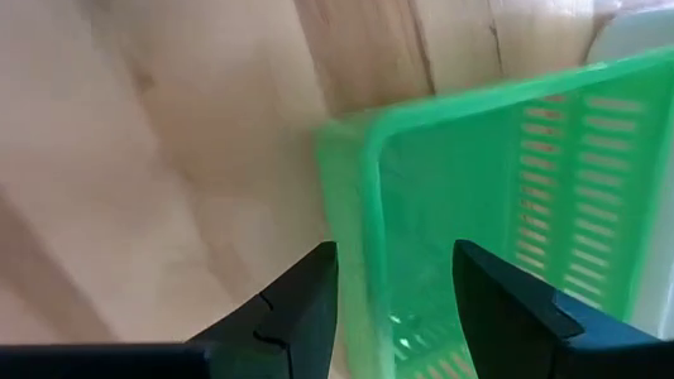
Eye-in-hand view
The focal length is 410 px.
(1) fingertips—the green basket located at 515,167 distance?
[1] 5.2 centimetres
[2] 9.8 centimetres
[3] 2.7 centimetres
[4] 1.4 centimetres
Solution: 2
